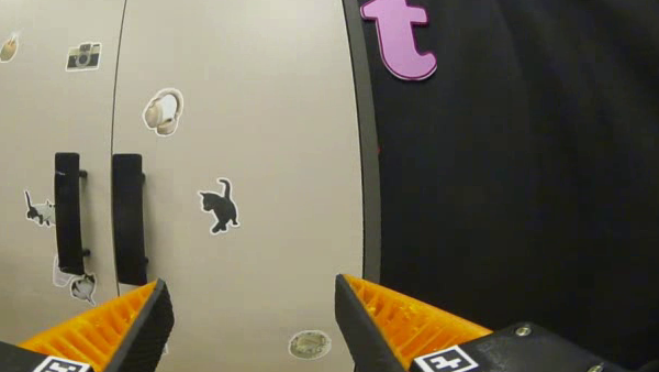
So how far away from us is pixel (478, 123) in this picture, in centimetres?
Approx. 78.3 centimetres.
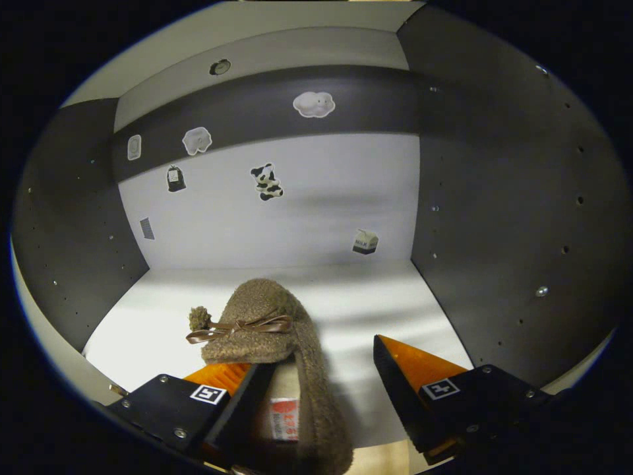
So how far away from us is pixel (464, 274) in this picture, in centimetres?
Approx. 16.5 centimetres.
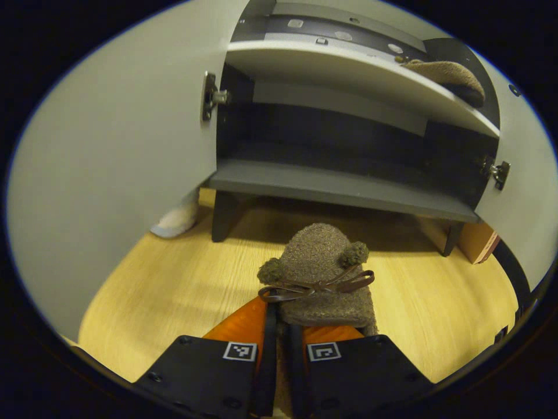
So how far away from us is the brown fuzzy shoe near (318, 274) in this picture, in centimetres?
Approx. 11.8 centimetres.
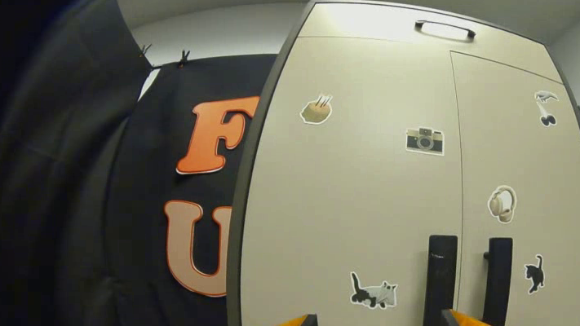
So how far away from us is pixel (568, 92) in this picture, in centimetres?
Approx. 25.4 centimetres.
